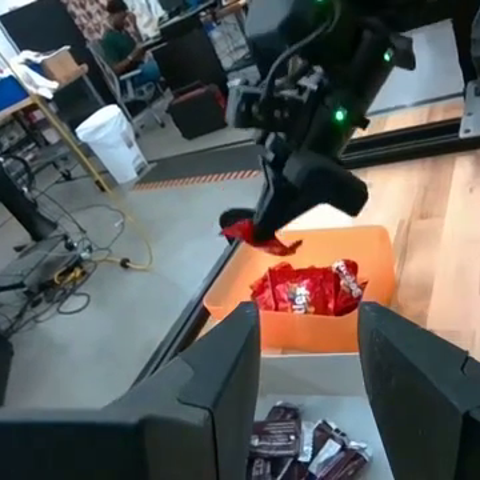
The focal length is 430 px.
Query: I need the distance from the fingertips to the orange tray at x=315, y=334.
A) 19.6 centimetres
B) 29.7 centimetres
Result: B
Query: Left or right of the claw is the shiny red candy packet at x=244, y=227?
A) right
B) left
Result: B
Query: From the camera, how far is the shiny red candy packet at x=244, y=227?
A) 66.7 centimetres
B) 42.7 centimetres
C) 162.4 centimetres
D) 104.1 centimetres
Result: B
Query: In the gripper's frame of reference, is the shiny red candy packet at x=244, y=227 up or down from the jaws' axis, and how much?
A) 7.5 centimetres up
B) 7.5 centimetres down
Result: B
